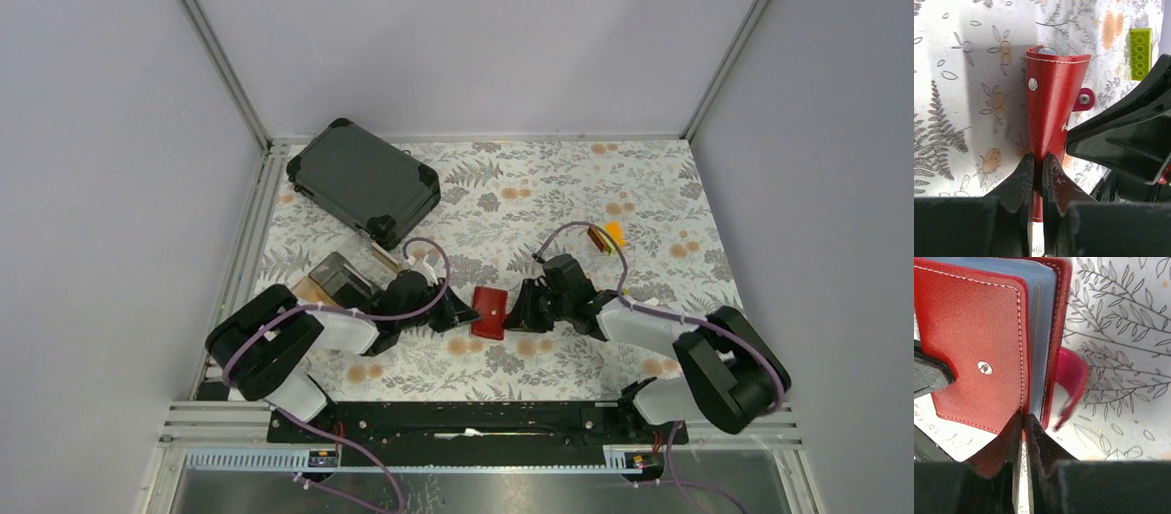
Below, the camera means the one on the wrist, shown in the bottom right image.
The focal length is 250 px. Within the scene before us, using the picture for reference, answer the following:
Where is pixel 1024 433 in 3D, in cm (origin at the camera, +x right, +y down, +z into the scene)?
(-0.8, 2.1, 10.6)

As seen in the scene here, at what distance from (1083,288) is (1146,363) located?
1.68 inches

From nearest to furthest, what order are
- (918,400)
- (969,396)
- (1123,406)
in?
1. (1123,406)
2. (969,396)
3. (918,400)

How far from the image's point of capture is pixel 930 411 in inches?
11.20

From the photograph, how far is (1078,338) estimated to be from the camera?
12.5 cm

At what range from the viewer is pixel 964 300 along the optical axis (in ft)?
0.358

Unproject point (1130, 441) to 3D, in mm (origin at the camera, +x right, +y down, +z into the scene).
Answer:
(45, 28, 130)

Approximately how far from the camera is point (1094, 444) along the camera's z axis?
14.6 cm

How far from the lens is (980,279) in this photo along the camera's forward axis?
3.96 inches

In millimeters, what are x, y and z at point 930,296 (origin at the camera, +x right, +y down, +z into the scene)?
(-53, -42, 115)

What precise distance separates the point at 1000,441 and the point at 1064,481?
0.225 feet

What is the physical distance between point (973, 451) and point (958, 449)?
0.033 m

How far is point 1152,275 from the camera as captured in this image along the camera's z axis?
95 millimetres

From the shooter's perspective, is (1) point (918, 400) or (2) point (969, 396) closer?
(2) point (969, 396)

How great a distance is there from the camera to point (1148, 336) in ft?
0.343

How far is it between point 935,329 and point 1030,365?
0.055 meters

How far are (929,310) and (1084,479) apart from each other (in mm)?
119

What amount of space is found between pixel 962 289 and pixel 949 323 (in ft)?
0.069

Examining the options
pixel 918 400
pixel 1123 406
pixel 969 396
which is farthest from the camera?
pixel 918 400

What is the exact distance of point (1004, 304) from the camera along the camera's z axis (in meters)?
0.103

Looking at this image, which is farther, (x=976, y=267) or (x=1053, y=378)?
(x=1053, y=378)

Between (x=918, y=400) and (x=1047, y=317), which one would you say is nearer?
(x=1047, y=317)

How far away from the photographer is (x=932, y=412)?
28.3cm
